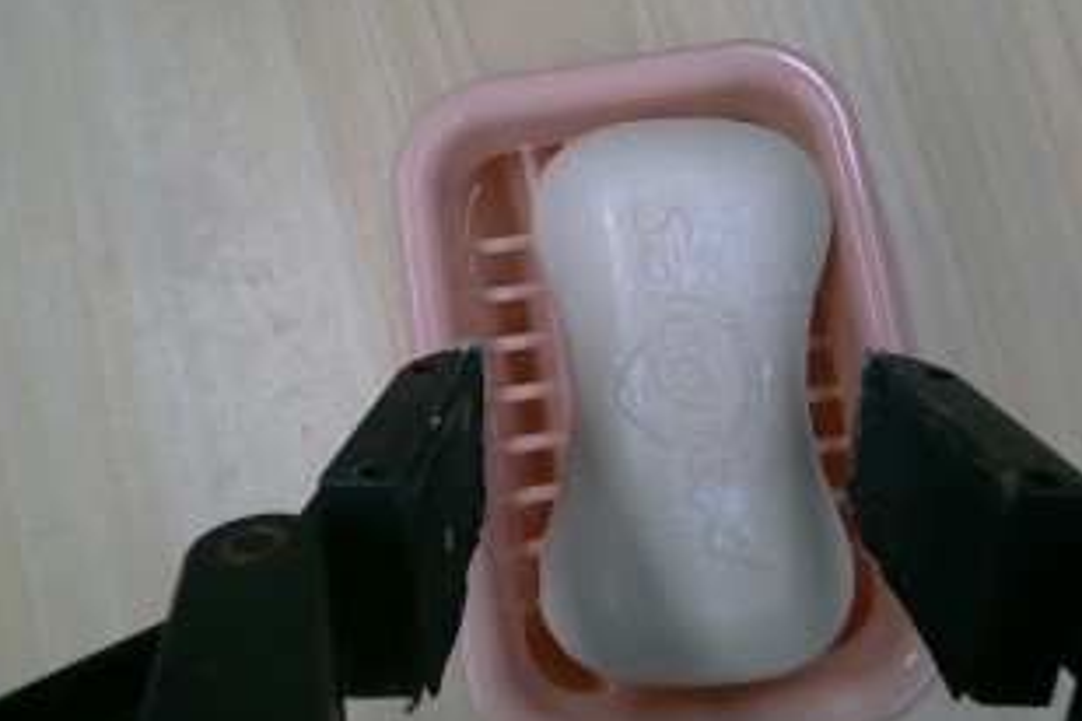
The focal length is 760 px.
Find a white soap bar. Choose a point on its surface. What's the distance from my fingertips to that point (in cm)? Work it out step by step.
Where the fingertips would meet: pixel (653, 404), depth ≈ 11.2 cm
White soap bar: pixel (695, 568), depth ≈ 11.3 cm
Forward = object depth - fingertip depth = 11.3 - 11.2 = 0.1 cm
Right of the fingertips ≈ 0.6 cm
Down from the fingertips ≈ 2.5 cm
Straight-line distance = √(forward² + right² + down²) = √(0.1² + 0.6² + 2.5²) = 2.6 cm
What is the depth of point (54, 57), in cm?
17.0
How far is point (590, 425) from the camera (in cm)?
11.9
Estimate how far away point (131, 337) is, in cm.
16.4
